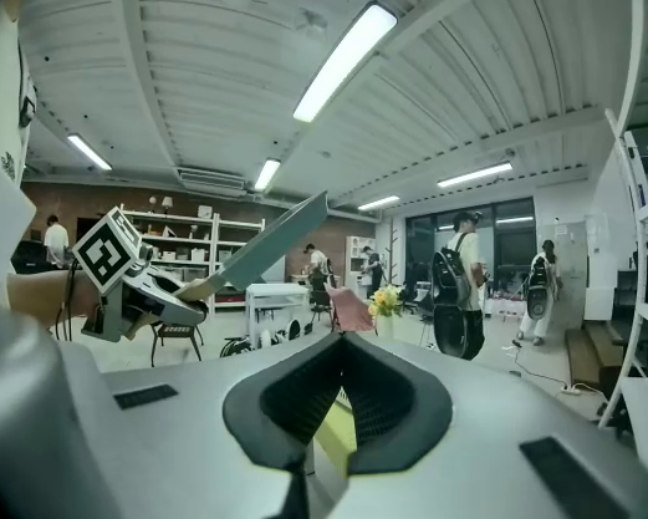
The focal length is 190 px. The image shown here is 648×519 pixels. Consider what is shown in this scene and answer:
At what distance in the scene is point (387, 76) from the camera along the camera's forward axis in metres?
1.187

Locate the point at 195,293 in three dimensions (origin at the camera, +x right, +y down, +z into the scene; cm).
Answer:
(-18.9, 5.2, 25.3)

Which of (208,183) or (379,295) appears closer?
(379,295)

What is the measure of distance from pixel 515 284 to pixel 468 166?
268.5 cm

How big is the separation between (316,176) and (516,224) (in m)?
4.441

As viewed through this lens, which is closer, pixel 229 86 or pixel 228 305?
pixel 229 86

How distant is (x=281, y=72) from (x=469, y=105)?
6.403 feet

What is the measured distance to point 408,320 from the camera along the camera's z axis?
134.21 inches

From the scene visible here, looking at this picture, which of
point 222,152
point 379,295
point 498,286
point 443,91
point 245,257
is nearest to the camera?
point 245,257

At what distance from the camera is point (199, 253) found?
11.009 ft

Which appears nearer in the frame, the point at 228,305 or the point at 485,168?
the point at 485,168

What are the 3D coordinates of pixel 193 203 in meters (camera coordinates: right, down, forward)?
(-3.012, -1.211, 3.783)

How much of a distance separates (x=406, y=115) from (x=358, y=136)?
0.703m

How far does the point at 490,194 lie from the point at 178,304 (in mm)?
4954

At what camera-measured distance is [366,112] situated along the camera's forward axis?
1719 mm

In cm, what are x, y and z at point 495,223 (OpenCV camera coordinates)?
(383.3, -73.6, 318.9)

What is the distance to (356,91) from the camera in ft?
4.703

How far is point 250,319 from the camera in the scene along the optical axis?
2.275m

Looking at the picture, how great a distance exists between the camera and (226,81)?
1.295 metres

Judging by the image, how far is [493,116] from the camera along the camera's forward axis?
50.11 inches

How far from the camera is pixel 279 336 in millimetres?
1895

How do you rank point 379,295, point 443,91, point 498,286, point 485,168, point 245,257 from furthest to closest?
point 498,286
point 485,168
point 443,91
point 379,295
point 245,257

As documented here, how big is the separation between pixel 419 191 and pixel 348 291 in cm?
317.3
